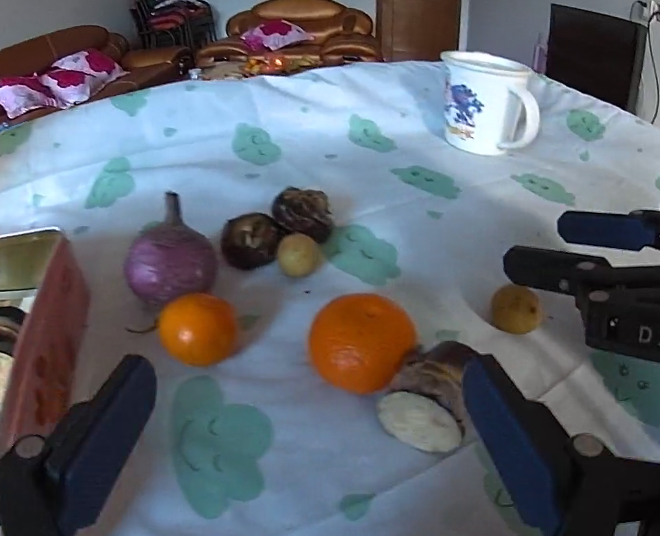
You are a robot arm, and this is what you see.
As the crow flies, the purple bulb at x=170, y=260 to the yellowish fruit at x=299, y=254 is 2.9 in.
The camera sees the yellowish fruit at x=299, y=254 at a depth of 9.3 in.
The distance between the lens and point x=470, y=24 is 139.1 in.
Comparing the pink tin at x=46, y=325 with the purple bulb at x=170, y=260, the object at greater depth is the purple bulb.
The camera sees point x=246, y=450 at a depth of 6.2 in.
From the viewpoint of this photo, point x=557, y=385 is 7.1 in away.
